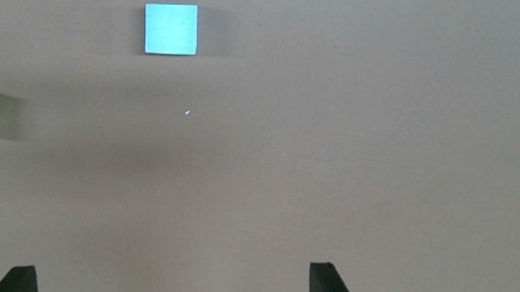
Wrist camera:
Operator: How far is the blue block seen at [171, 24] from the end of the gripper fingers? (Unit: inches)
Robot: 16.4 in
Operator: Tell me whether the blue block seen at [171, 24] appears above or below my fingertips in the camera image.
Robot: above
